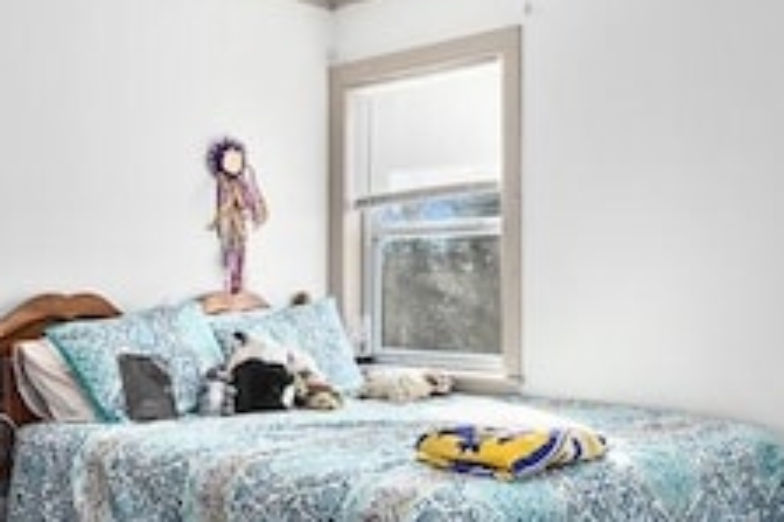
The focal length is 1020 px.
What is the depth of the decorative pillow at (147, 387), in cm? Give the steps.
Endpoints: (146, 353), (146, 422)
Real size ≈ 24.2 cm
Apparent size = 422 − 353 = 69 px
Depth = focal length × real size ÷ apparent size = 1020 × 24.2 ÷ 69 = 357.7 cm
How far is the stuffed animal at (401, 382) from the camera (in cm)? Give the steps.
Endpoints: (362, 382), (453, 388)
Real size ≈ 37.5 cm
Apparent size = √((453 − 362)² + (388 − 382)²) = 91 px
Depth = focal length × real size ÷ apparent size = 1020 × 37.5 ÷ 91 = 420.3 cm
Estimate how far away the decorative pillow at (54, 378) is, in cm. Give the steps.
Endpoints: (22, 341), (74, 424)
Real size ≈ 34.8 cm
Apparent size = √((74 − 22)² + (424 − 341)²) = 98 px
Depth = focal length × real size ÷ apparent size = 1020 × 34.8 ÷ 98 = 362.2 cm
